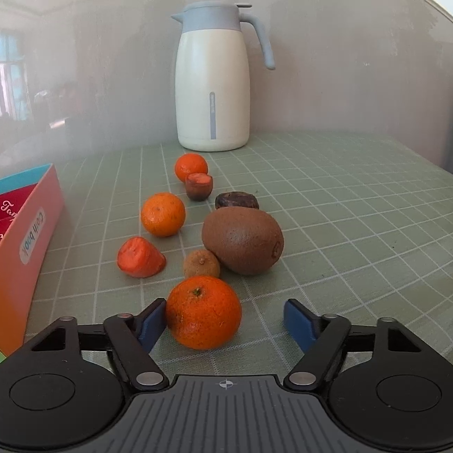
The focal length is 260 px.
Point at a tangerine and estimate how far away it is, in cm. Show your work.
Pixel: (204, 312)
Opposite edges: (165, 312), (242, 312)
Size in the image = 242 - 165 = 77 px
Real size: about 4.0 cm
Distance = focal length * real size / size in the image = 260 * 4.0 / 77 = 13.5 cm
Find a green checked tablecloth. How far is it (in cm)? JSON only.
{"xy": [348, 209], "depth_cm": 26.4}
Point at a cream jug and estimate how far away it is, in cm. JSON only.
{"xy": [213, 80], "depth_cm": 34.0}
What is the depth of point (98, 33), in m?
0.328
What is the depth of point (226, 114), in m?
0.373
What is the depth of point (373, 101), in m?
0.535
